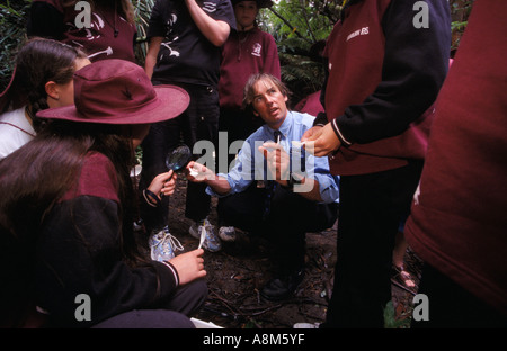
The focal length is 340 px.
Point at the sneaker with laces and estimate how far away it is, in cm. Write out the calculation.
Pixel: (163, 245)
Endpoints: (157, 260), (168, 228)
Size in the image = sqrt((168 - 157)^2 + (260 - 228)^2) = 34 px
Real size: about 15.0 cm
Distance from the camera = focal length * real size / size in the image = 340 * 15.0 / 34 = 150.0 cm
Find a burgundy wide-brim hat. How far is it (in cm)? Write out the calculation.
Pixel: (119, 96)
Endpoints: (38, 111), (189, 98)
Size in the image = sqrt((189 - 38)^2 + (111 - 98)^2) = 152 px
Real size: about 38.1 cm
Distance from the camera = focal length * real size / size in the image = 340 * 38.1 / 152 = 85.2 cm
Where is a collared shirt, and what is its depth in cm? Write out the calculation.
Pixel: (258, 165)
Endpoints: (219, 173), (327, 159)
Size in the image = sqrt((327 - 219)^2 + (173 - 159)^2) = 109 px
Real size: about 49.6 cm
Distance from the camera = focal length * real size / size in the image = 340 * 49.6 / 109 = 154.7 cm
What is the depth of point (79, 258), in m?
0.725
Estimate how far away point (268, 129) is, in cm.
155.9
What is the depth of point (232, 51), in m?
1.762
